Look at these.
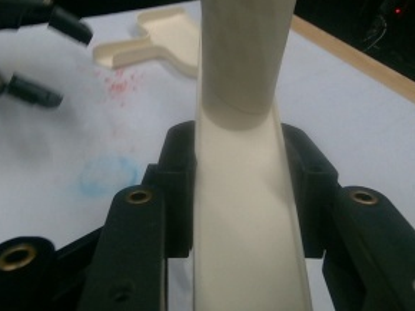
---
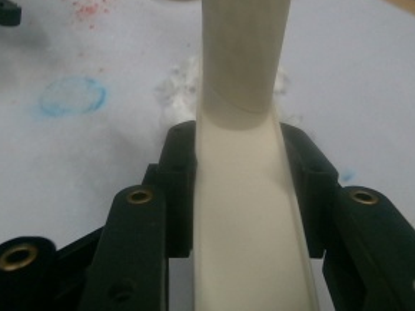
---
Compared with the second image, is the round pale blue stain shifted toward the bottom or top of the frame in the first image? bottom
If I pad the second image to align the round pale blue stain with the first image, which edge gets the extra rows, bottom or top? top
